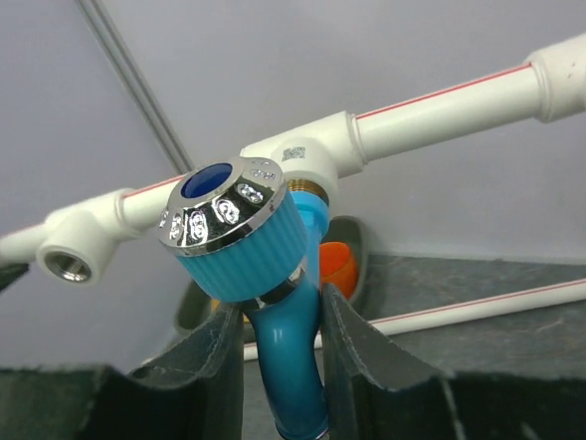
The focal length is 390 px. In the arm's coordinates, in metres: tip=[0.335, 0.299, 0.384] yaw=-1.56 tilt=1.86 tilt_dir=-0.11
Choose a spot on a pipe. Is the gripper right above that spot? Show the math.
Pipe: at (505, 97)
Going straight down, the gripper lands: below the image
Offset right in the image: about 0.117 m
Offset up in the image: about 0.072 m
Image right, in the arm's axes = (cos(yaw), sin(yaw)) = (cos(-1.56), sin(-1.56)) = (0.011, -1.000)
Image up, in the arm's axes = (-sin(yaw), cos(yaw)) = (1.000, 0.011)
Move = offset right * image right + offset up * image up = 0.117 * (0.011, -1.000) + 0.072 * (1.000, 0.011) = (0.073, -0.116) m
New position = tip + move = (0.335, 0.299) + (0.073, -0.116) = (0.408, 0.183) m
Distance to move = sqrt(0.073^2 + (-0.116)^2) = 0.137 m
Lined up (within 0.02 m)? 0.137 >= 0.02, so no
